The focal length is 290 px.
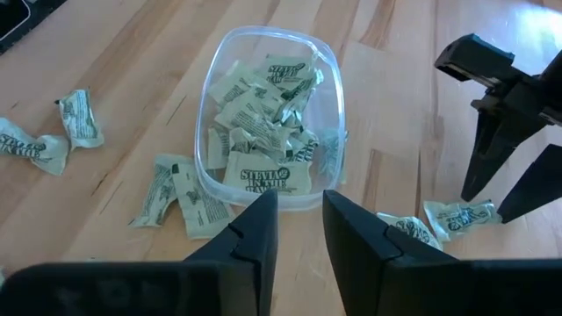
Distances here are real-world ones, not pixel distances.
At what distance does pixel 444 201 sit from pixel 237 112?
182 millimetres

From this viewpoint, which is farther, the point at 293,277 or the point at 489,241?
the point at 489,241

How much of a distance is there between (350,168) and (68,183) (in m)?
0.21

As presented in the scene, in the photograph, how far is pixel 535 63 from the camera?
34.3 centimetres

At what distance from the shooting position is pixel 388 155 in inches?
9.73

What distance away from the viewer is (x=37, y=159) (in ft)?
0.63

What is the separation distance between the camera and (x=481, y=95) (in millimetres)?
302

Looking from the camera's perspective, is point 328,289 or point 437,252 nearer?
point 437,252

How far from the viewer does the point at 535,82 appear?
0.18 meters

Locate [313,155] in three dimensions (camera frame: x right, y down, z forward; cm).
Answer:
(2.8, -0.1, 22.8)

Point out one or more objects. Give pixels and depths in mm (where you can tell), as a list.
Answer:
- packet [256, 179]: 192 mm
- bin [207, 167]

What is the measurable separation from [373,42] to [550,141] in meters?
0.20

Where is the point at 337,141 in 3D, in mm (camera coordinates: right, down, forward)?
(46, -12, 228)

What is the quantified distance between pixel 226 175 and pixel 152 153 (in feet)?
0.22

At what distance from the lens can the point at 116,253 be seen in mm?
180

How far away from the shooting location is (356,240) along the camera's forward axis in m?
0.07

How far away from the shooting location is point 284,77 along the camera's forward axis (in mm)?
219

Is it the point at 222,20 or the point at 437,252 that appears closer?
the point at 437,252
